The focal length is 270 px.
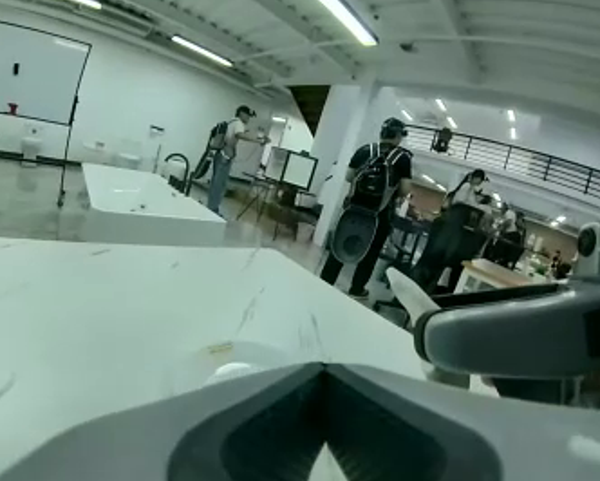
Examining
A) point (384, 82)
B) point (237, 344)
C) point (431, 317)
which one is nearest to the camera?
point (431, 317)

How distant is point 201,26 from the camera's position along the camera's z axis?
139.38 inches

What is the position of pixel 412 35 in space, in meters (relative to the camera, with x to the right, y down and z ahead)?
(1.215, -2.263, 2.386)

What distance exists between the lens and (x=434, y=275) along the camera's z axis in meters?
2.004

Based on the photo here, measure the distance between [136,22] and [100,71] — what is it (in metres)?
1.044

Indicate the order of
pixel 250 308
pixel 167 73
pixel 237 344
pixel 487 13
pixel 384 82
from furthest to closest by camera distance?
pixel 167 73, pixel 384 82, pixel 487 13, pixel 250 308, pixel 237 344

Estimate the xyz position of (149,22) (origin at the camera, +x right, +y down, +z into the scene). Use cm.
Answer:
(-263.7, -363.7, 354.5)

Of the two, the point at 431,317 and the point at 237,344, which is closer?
the point at 431,317

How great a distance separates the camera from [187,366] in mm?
292

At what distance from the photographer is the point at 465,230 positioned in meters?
1.828

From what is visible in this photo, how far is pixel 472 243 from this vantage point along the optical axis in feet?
6.171

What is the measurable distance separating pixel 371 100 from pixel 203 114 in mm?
3221

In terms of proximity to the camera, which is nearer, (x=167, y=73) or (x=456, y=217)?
(x=456, y=217)

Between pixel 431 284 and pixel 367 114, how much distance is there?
9.207 feet

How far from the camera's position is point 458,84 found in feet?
8.858

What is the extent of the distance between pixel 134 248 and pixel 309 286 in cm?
38.7

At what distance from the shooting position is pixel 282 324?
44.7 centimetres

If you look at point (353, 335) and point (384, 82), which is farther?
point (384, 82)

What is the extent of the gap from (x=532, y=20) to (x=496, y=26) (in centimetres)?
36.5

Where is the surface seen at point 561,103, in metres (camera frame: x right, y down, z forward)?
(2.757, -1.435, 1.952)

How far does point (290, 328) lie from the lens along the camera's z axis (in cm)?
44.3

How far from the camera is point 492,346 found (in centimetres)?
9.2

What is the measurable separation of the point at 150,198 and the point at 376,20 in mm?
2980
